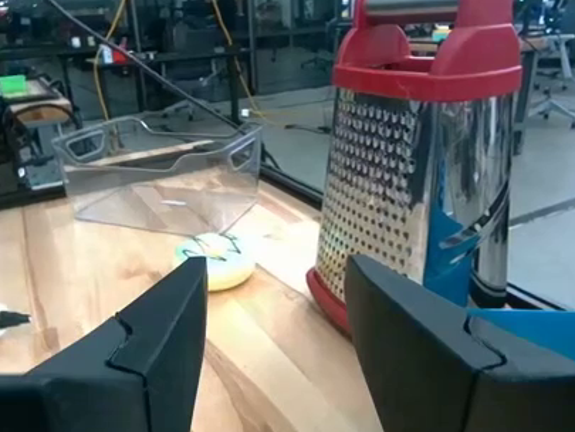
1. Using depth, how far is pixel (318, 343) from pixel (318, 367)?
Around 28 millimeters.
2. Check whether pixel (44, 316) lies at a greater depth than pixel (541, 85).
Nope.
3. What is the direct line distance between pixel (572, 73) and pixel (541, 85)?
Around 321 millimeters.
